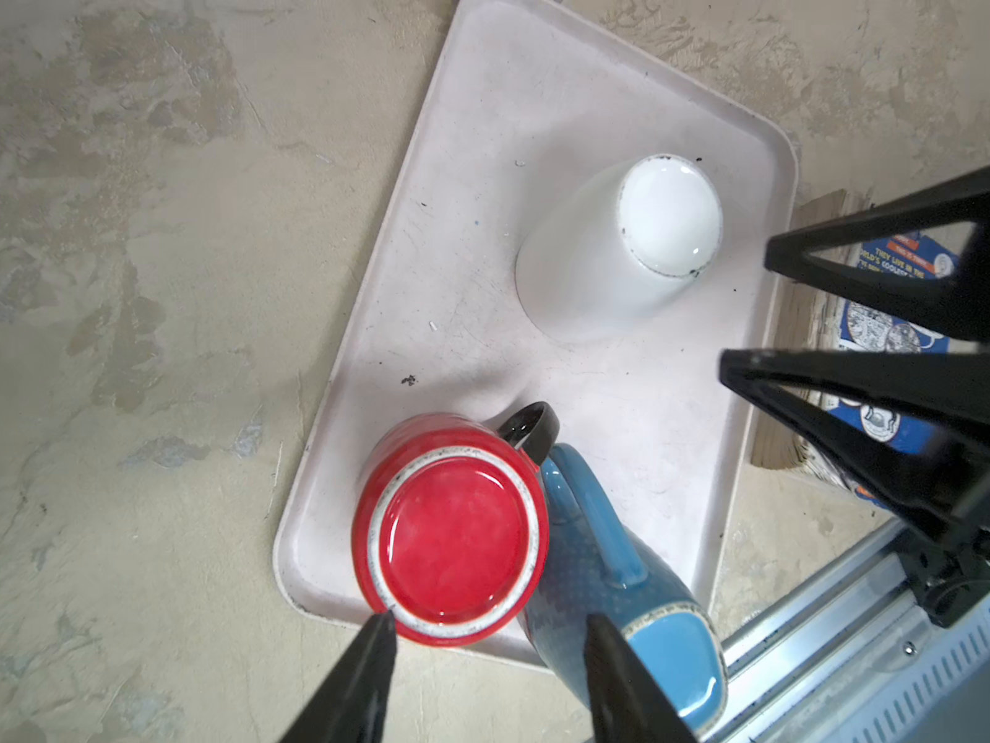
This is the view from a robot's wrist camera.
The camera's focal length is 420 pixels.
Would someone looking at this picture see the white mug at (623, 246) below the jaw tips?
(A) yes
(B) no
B
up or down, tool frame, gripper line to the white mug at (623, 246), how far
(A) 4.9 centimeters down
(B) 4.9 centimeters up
B
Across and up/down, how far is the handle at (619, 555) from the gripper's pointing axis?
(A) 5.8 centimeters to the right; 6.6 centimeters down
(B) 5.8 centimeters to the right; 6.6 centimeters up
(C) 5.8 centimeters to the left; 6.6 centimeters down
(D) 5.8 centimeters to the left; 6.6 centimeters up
A
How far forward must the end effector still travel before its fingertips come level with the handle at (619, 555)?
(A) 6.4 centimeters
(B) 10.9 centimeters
A
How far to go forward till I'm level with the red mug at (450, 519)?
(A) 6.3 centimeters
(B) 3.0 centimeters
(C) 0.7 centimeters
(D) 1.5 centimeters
A
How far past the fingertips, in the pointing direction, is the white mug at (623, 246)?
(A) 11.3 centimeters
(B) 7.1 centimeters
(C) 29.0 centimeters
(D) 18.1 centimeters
A
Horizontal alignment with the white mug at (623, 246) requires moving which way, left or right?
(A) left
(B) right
B
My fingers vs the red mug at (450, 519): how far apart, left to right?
1.5 centimeters to the left
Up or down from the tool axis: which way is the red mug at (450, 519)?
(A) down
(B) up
A
